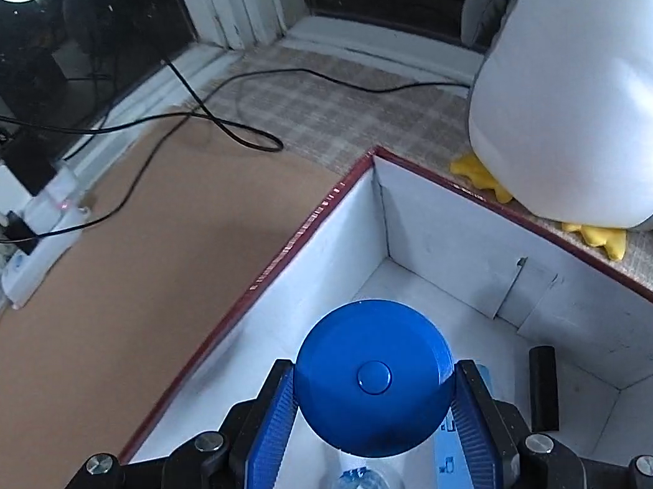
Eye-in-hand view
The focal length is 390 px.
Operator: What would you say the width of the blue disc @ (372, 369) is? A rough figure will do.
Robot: ~5 cm
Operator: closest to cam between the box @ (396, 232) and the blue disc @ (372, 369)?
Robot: the blue disc
